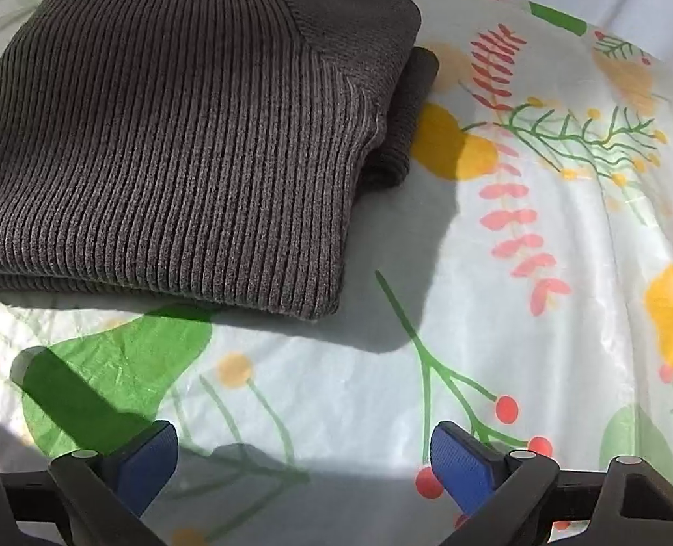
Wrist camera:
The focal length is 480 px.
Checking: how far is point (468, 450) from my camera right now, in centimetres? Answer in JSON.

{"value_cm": 10.7}

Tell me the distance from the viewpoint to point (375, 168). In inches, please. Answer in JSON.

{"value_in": 8.6}

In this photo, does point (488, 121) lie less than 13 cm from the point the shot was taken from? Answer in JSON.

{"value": false}

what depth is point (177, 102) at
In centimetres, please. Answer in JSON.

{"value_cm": 18.1}

